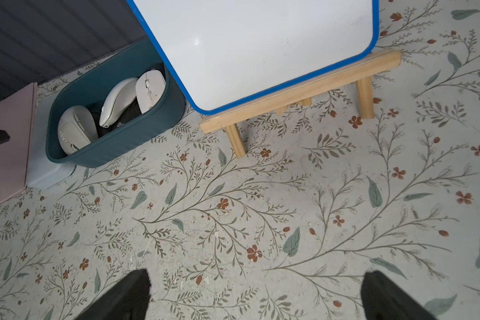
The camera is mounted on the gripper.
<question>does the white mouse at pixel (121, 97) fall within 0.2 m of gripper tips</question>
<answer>no</answer>
